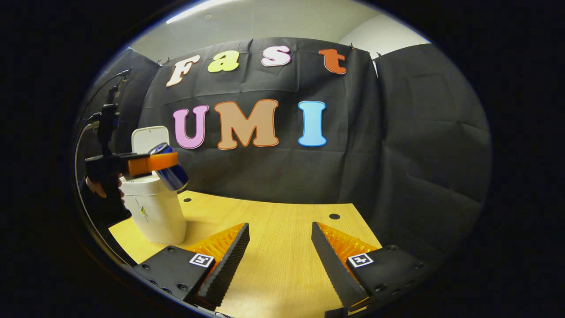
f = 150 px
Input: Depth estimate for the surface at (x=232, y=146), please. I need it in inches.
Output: 30.7 in
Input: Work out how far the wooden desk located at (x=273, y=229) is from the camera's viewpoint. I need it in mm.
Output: 540 mm
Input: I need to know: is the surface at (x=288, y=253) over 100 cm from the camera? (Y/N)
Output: N
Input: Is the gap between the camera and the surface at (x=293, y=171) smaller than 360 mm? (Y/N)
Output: N
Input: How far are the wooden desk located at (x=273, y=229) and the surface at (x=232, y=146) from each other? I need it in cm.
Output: 54.2 cm
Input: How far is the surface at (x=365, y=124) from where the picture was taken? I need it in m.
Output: 0.681 m
